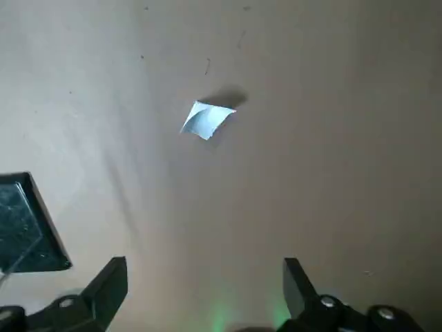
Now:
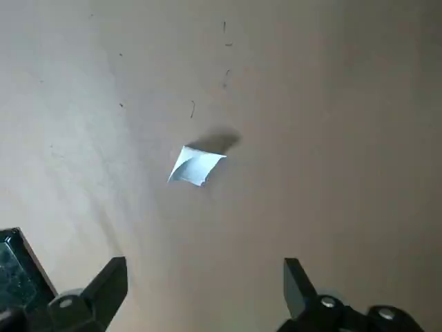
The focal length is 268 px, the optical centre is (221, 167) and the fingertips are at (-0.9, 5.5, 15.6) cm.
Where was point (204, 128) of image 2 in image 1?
[216, 86]
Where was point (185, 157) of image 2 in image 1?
[198, 108]
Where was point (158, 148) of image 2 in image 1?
[172, 101]
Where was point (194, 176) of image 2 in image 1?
[203, 130]
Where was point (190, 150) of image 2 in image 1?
[202, 103]
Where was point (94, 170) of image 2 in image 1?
[109, 120]
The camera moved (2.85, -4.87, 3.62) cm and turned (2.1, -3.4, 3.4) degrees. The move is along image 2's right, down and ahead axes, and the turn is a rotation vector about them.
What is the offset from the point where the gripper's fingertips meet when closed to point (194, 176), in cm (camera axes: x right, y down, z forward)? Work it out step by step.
Match in image 1: (203, 130)
Lens distortion: small
With the camera's turn undone = (203, 130) rotated by (-2.1, 3.4, -3.4) degrees = (217, 141)
Disparity in y = 141 - 176 = -35 px
Pixels from centre = 141 - 167 = -26 px
Depth = (focal length · move down - pixels from centre · move ahead) / disparity = (268 · (-4.87) - (-26) · 3.62) / (-35) = (-1305.16 - (-94.12)) / (-35) = -1211.04 / (-35) = 34.6 cm
Right of the camera = (x - centre x) · depth / focal length = (194 - 221) · 34.6 / 268 = -3.5 cm
Down from the camera = (y - centre y) · depth / focal length = (176 - 167) · 34.6 / 268 = 1.2 cm
Offset = (right, down, depth) - fingertips = (-3.5, 1.2, 34.6) - (-0.9, 5.5, 15.6) = (-2.6, -4.3, 19.0) cm
If I closed now, would that point be between the fingertips? no
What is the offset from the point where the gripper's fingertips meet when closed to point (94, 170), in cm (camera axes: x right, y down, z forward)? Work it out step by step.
Match in image 1: (109, 120)
Lens distortion: small
With the camera's turn undone = (109, 120) rotated by (-2.1, 3.4, -3.4) degrees = (126, 137)
Disparity in y = 137 - 170 = -33 px
Pixels from centre = 137 - 167 = -30 px
Depth = (focal length · move down - pixels from centre · move ahead) / disparity = (268 · (-4.87) - (-30) · 3.62) / (-33) = (-1305.16 - (-108.6)) / (-33) = -1196.56 / (-33) = 36.3 cm
Right of the camera ≈ -17.4 cm
Down from the camera ≈ 0.5 cm
Offset = (right, down, depth) - fingertips = (-17.4, 0.5, 36.3) - (-0.9, 5.5, 15.6) = (-16.5, -5.0, 20.7) cm
If I closed now, would that point be between the fingertips? no
